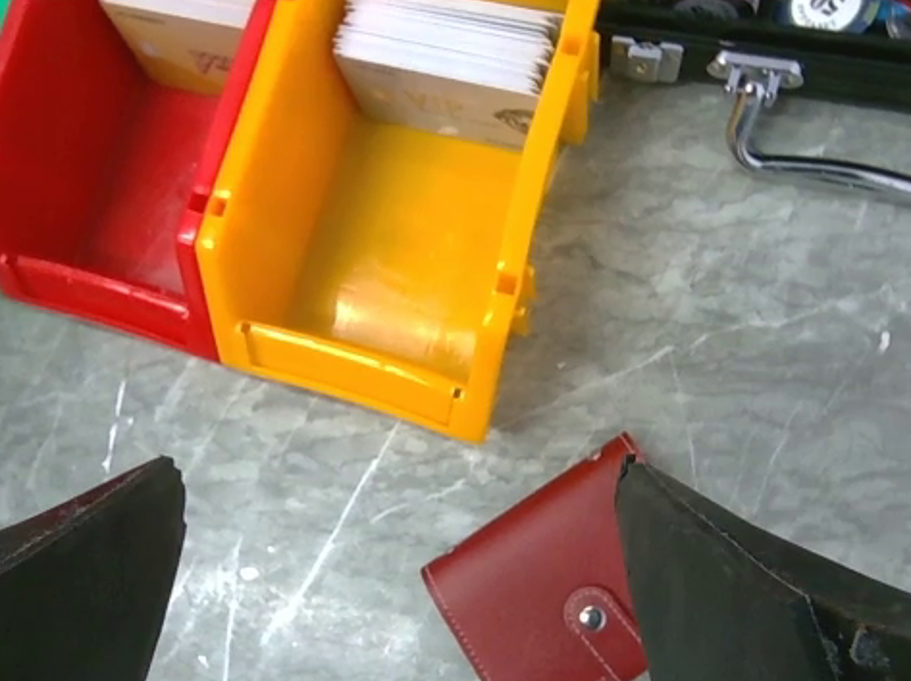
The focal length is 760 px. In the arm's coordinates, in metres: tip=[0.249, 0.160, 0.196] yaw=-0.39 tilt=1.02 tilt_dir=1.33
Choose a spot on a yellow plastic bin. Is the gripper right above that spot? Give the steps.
Yellow plastic bin: pixel (374, 214)
Where the gripper would land: (521, 476)
Error right in the picture ≈ -0.065 m
Error up in the picture ≈ 0.122 m
Picture right, in the arm's axes = (cos(yaw), sin(yaw)) = (cos(-0.39), sin(-0.39)) = (0.925, -0.380)
Picture up, in the arm's axes = (-sin(yaw), cos(yaw)) = (0.380, 0.925)
Move = error right * picture right + error up * picture up = -0.065 * (0.925, -0.380) + 0.122 * (0.380, 0.925) = (-0.014, 0.138) m
Goal = tip + move = (0.249, 0.160) + (-0.014, 0.138) = (0.235, 0.298) m
Length of the move = sqrt((-0.014)^2 + 0.138^2) = 0.139 m
Lined up (within 0.02 m)? 0.139 >= 0.02, so no
